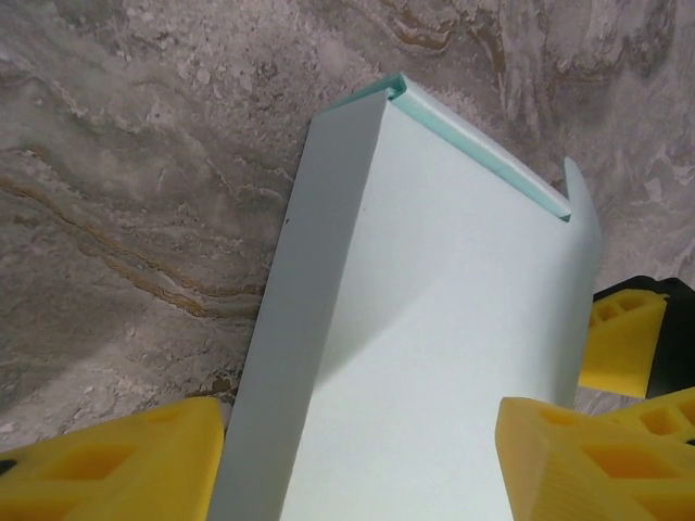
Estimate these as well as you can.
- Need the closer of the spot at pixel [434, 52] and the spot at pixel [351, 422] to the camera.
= spot at pixel [351, 422]
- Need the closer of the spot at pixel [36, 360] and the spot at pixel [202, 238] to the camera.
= spot at pixel [36, 360]
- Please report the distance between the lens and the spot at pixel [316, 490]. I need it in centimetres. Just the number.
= 10.5
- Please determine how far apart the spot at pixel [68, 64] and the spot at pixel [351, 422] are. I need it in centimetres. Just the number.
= 11.3
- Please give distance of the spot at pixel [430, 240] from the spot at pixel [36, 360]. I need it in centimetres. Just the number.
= 10.6
